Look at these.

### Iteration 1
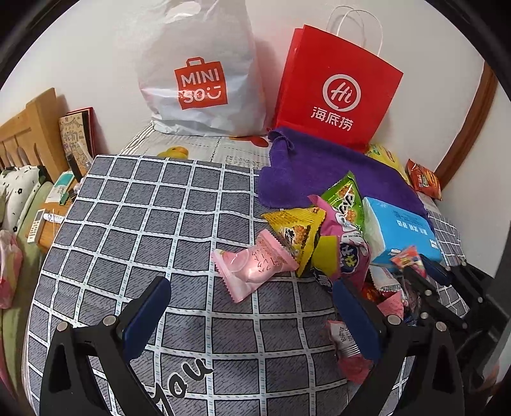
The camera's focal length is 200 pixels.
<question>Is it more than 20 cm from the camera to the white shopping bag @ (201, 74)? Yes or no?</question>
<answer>Yes</answer>
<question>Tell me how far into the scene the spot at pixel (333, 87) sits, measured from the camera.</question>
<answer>29.9 cm</answer>
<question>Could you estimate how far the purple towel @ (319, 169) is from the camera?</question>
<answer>35.4 cm</answer>
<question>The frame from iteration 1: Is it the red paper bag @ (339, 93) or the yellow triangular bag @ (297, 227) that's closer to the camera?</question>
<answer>The yellow triangular bag</answer>

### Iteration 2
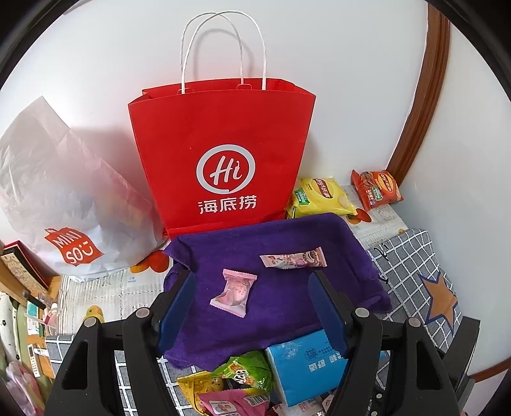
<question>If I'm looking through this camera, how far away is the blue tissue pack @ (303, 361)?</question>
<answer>18.4 cm</answer>
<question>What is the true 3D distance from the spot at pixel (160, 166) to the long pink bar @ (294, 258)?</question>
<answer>25.4 cm</answer>
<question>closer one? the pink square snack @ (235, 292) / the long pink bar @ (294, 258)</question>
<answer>The pink square snack</answer>
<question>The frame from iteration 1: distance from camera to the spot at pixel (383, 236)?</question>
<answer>18.8 cm</answer>
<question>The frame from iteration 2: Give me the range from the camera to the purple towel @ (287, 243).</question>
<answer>37.3 cm</answer>
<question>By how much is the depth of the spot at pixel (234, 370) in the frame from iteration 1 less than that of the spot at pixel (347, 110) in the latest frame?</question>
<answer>22.7 cm</answer>
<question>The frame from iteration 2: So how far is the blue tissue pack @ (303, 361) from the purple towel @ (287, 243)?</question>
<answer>22.6 cm</answer>
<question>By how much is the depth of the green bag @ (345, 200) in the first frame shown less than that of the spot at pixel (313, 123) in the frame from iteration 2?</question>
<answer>15.0 cm</answer>
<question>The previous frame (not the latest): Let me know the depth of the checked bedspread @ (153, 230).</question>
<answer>19.9 cm</answer>
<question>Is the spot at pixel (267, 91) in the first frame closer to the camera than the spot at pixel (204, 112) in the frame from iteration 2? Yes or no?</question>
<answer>No</answer>
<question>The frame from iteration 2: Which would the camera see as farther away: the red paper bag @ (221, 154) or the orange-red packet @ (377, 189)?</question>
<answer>The orange-red packet</answer>
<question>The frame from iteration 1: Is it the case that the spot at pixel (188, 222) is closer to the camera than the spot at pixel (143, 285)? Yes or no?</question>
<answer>No</answer>
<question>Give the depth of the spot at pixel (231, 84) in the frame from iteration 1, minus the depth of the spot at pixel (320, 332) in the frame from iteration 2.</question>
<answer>6.6 cm</answer>
